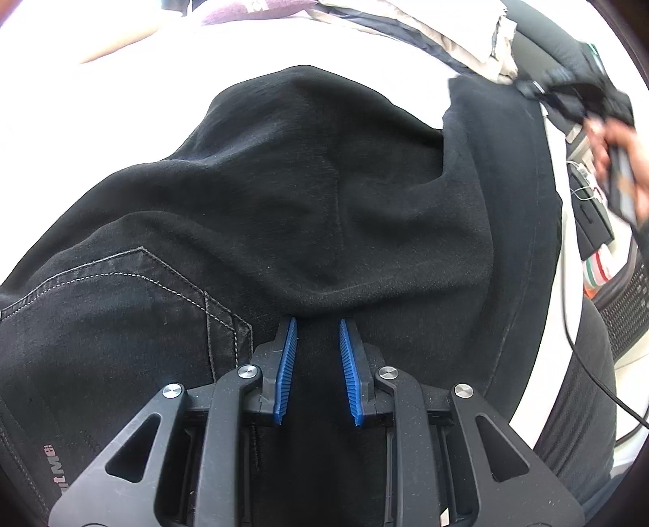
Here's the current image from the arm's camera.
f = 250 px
range to the spot at pixel [439, 343] ... 12.8 cm.
camera range to the spot at pixel [338, 376] ... 12.4 cm.
nearest pick (the spot at pixel [179, 172], the spot at pixel [398, 205]) ... The spot at pixel [179, 172].
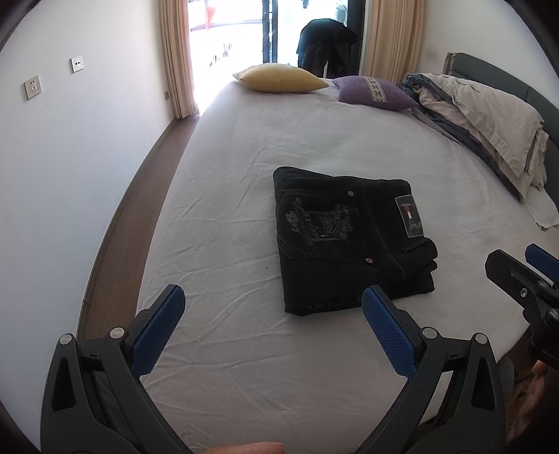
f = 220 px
range to the spot at pixel [155, 243] ... 28.8 cm.
camera range to the spot at pixel [378, 303] ... 9.7 cm.
nearest pick (the spot at pixel [155, 100], the spot at pixel [219, 218]) ... The spot at pixel [219, 218].
